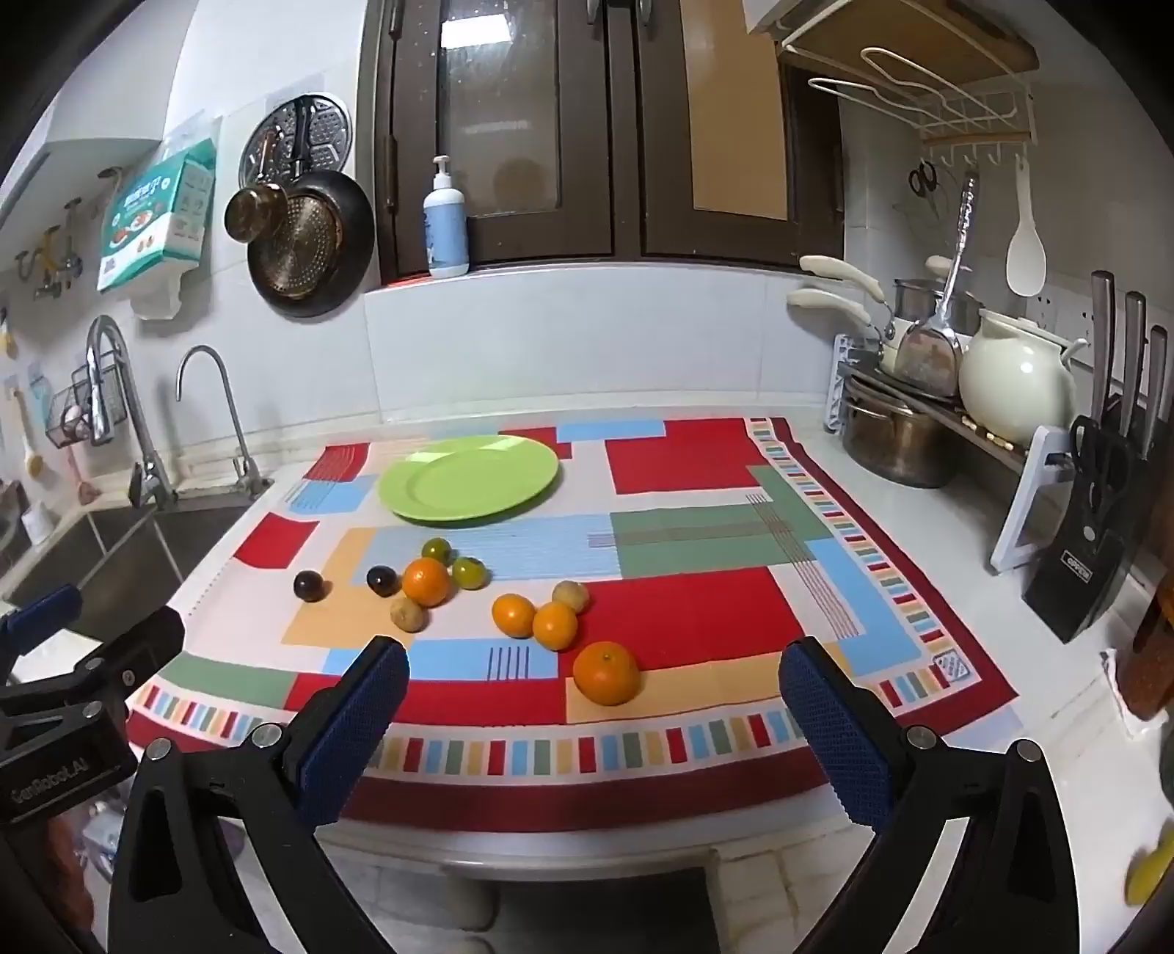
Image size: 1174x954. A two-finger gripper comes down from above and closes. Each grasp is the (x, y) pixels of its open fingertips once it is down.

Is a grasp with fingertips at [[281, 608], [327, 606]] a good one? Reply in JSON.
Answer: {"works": false, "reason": "misses"}

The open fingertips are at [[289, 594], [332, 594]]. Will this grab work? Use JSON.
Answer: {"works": true}

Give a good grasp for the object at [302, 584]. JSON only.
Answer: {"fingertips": [[280, 597], [344, 584]]}

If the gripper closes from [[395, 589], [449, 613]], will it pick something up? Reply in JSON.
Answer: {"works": true}

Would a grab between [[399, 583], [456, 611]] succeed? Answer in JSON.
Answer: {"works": true}

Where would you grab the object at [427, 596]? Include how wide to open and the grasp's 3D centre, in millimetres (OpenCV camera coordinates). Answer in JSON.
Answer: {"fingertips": [[398, 591], [441, 612]], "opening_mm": 52, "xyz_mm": [-142, 79, 342]}

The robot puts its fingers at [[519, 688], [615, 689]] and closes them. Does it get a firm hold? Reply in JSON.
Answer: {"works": false, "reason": "finger_hits_object"}

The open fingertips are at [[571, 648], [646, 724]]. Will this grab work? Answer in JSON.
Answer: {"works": true}

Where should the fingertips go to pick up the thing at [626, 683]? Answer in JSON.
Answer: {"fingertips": [[558, 684], [655, 682]]}

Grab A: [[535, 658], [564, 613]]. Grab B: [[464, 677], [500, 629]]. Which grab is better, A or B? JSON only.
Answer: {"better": "A", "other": "finger_hits_object"}

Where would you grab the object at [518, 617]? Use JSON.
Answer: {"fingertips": [[490, 652], [532, 598]]}

